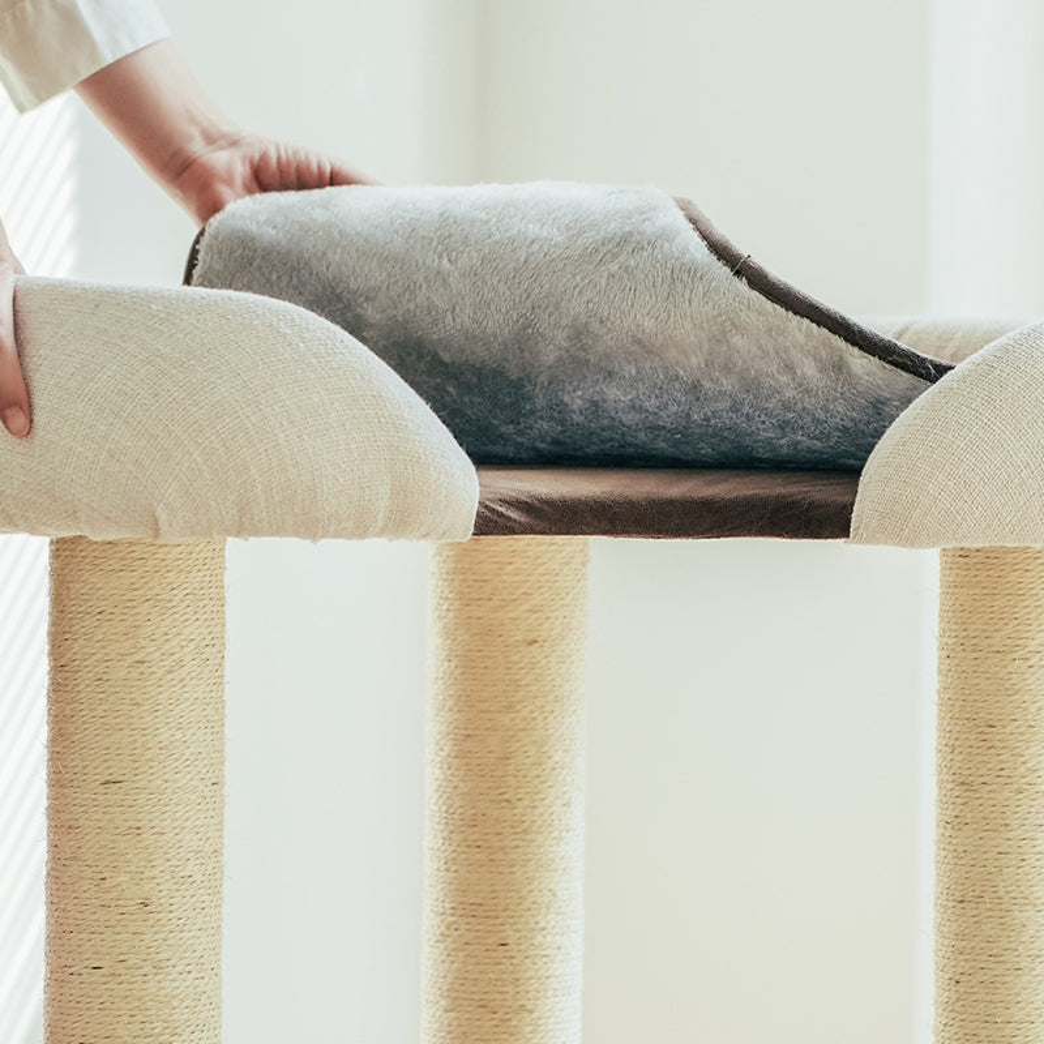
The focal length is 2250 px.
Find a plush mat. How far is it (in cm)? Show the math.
Pixel: (573, 324)
Edge pixels: (202, 230), (902, 407)
Apparent size = √((902 − 202)² + (407 − 230)²) = 722 px
Actual size ≈ 38.0 cm
Distance = focal length × actual size ÷ apparent size = 2250 × 38.0 ÷ 722 = 118.4 cm
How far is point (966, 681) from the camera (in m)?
1.295
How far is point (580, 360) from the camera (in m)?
1.172
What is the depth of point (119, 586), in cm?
111.0
